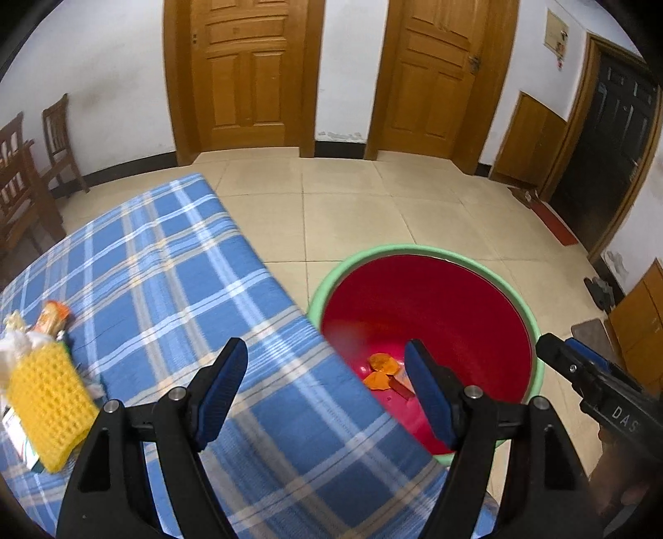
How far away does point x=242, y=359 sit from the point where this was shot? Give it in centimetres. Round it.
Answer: 10 centimetres
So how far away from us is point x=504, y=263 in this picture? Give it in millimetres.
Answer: 1115 millimetres
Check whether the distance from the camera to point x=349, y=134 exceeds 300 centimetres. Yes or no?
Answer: no
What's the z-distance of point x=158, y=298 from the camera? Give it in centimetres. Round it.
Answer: 19 centimetres
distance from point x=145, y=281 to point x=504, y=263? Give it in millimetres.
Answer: 1434 millimetres
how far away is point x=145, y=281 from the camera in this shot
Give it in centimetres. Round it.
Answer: 20 centimetres
